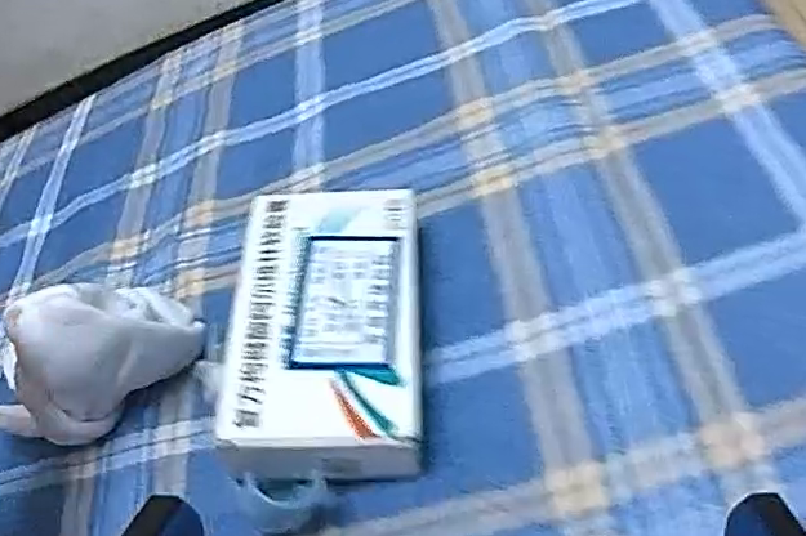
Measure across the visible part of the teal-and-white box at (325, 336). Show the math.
Physical size ≈ 5.0 cm
Edges: (227, 336), (418, 336)
Apparent size = 418 − 227 = 191 px
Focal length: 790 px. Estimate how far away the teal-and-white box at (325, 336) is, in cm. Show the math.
Distance = focal length × physical size / apparent size = 790 × 5.0 / 191 = 20.7 cm
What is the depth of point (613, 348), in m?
0.200
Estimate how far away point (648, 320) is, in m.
0.202
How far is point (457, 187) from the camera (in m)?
0.259
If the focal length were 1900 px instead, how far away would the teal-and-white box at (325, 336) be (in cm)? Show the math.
Distance = focal length × physical size / apparent size = 1900 × 5.0 / 191 = 49.7 cm
